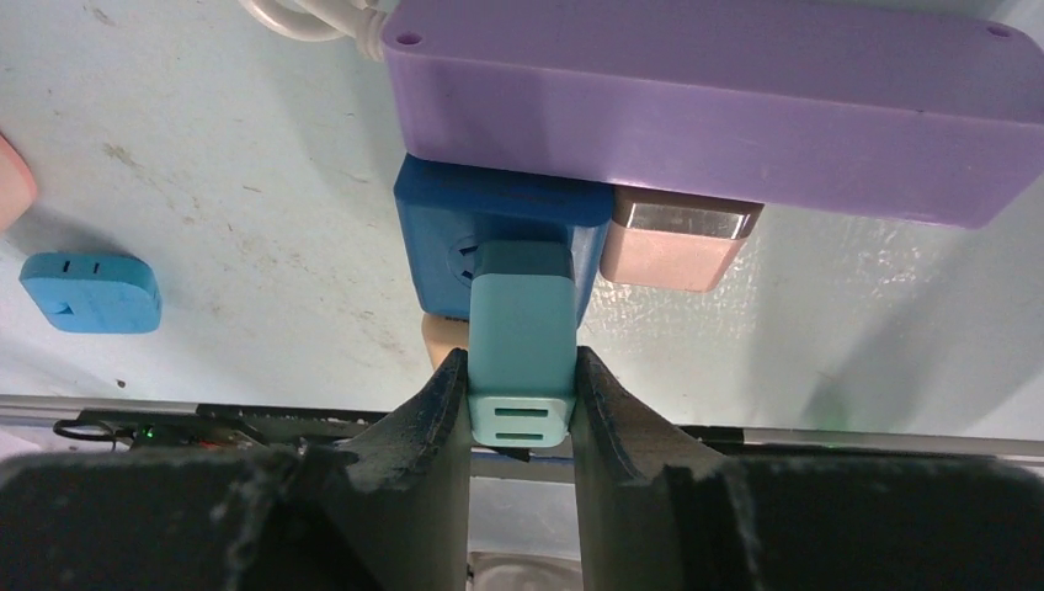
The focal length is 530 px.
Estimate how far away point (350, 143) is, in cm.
20.7
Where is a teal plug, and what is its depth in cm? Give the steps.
Position in the image: (523, 288)
Endpoints: (522, 241), (522, 446)
Apparent size = 446 - 241 = 205 px
Actual size: about 5.3 cm
Distance from the camera = focal length * actual size / apparent size = 530 * 5.3 / 205 = 13.7 cm
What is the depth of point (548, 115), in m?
0.125
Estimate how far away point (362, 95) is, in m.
0.187
